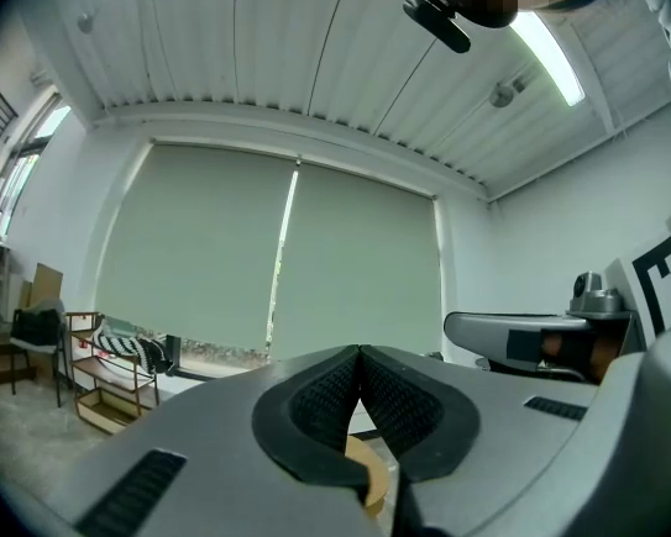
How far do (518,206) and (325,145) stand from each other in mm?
3064

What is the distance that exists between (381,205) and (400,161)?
61.5 centimetres

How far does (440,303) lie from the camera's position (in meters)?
2.074

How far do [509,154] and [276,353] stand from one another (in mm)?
3632

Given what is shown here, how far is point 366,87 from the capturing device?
1289 millimetres

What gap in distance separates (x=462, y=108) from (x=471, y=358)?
290.1cm

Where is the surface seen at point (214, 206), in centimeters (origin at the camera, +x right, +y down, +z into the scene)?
(-116.5, -56.8, 159.2)

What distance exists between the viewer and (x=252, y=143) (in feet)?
5.507

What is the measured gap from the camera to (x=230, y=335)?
57.60 inches

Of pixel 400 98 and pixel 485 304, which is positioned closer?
pixel 400 98

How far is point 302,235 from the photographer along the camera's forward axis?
1.773m

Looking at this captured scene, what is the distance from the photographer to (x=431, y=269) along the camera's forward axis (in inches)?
83.47

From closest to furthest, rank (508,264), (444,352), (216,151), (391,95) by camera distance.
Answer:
(391,95)
(216,151)
(444,352)
(508,264)

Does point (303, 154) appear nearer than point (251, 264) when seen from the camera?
No

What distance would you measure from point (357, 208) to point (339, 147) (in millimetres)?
735

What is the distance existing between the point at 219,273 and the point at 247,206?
67.1cm

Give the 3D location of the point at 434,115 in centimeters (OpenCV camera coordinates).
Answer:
(101.6, -163.4, 144.5)

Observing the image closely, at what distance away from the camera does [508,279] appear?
219.2cm

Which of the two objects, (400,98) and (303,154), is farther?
(303,154)

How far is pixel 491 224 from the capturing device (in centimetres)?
243.5

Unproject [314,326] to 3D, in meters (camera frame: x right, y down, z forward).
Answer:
(-0.193, 0.522, 1.658)

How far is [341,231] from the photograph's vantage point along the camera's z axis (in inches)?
74.30

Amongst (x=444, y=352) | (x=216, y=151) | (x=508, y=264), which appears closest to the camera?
(x=216, y=151)
